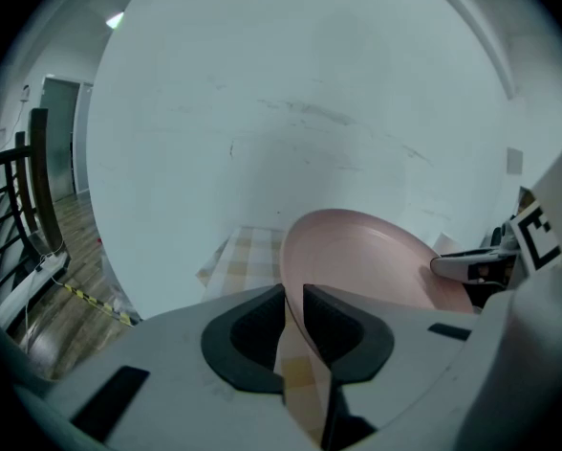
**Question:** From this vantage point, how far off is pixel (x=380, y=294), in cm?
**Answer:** 14.8 centimetres.

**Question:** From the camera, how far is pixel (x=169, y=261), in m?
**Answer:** 0.382 metres.

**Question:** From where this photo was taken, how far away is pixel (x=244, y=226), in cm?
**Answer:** 34.4 centimetres.

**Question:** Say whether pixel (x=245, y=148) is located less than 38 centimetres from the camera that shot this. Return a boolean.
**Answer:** True

